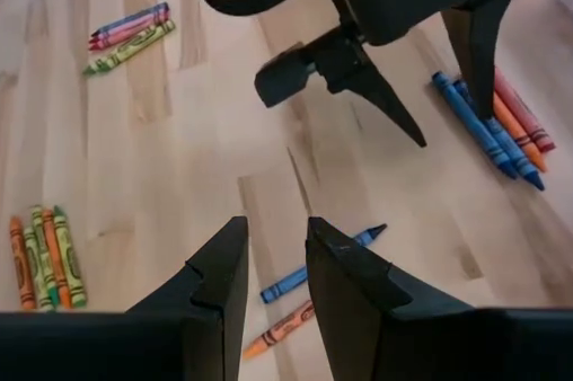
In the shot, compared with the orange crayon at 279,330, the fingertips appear higher.
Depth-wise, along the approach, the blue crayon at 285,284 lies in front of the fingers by 10 centimeters.
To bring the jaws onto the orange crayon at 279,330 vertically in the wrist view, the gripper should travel 11 centimeters down.
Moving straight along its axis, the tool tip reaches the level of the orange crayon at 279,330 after 8 centimeters.
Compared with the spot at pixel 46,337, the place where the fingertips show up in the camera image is higher.
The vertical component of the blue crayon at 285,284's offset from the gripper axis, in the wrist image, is 9 centimeters down.
